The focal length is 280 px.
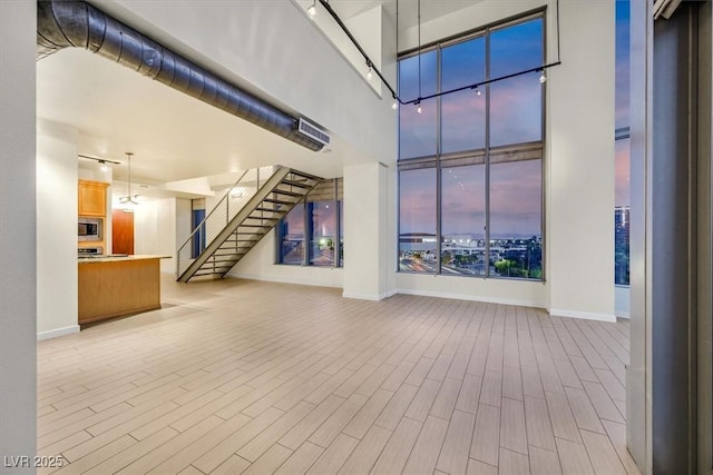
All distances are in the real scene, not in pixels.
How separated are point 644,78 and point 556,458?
89.2 inches

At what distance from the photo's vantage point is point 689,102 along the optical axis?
4.75ft

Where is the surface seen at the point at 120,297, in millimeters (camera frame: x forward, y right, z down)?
(4746, -3972, 1014)

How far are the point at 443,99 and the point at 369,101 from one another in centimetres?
209

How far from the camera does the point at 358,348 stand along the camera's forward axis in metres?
3.39

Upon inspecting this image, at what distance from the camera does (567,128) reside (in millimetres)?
4699

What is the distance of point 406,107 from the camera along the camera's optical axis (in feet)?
22.1

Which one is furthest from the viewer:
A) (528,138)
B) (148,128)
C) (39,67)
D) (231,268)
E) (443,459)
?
(231,268)

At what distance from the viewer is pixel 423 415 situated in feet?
6.93

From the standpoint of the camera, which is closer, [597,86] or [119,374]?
[119,374]

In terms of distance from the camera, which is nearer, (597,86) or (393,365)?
(393,365)

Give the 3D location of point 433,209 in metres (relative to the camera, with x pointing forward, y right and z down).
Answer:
(6.37, 1.75, -0.63)

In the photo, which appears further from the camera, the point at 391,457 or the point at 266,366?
the point at 266,366

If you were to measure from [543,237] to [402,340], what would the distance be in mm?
3689

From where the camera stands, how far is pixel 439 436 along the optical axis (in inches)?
74.4

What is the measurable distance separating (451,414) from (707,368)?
1431 millimetres

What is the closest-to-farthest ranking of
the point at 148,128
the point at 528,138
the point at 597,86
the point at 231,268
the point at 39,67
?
the point at 39,67 < the point at 148,128 < the point at 597,86 < the point at 528,138 < the point at 231,268

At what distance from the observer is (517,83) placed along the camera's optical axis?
5.65m

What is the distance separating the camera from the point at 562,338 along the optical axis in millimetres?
3729

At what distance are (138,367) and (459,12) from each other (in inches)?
327

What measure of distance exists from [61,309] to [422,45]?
321 inches

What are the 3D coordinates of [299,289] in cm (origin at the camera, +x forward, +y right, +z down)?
(718, -146, 134)

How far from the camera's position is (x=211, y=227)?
9.70m
